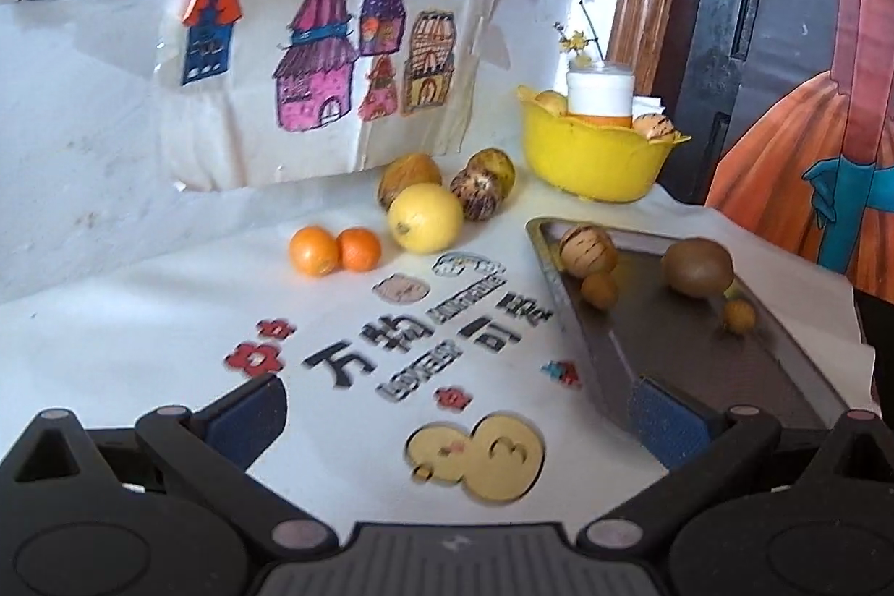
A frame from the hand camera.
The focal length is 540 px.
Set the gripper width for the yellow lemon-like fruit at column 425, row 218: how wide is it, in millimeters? 57 millimeters
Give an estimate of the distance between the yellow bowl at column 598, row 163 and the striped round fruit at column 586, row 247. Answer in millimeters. 199 millimeters
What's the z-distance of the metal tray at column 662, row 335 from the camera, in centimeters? 37.2 centimeters
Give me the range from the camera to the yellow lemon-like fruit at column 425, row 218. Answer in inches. 15.6 inches
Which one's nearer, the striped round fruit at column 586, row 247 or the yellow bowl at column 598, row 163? the striped round fruit
